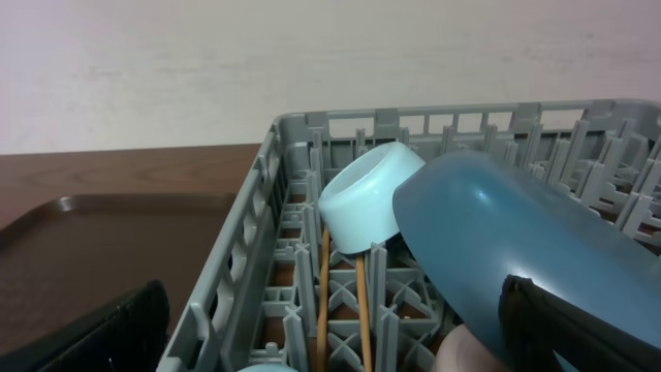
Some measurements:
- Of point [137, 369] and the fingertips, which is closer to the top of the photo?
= the fingertips
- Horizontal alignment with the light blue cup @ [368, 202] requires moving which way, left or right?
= right
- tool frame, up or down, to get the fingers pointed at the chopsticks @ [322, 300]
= down
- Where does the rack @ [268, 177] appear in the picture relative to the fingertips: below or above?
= above
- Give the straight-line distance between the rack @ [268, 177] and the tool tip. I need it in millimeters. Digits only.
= 266
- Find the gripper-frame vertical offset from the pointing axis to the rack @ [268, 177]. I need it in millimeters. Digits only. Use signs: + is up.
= -67
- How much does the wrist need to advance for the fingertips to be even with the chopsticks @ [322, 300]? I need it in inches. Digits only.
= 5.6
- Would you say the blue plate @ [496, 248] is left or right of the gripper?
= right
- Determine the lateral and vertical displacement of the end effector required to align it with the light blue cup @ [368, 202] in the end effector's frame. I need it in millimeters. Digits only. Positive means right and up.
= [31, -51]
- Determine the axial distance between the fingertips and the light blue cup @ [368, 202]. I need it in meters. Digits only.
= 0.163
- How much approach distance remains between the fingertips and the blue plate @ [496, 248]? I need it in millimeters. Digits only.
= 53
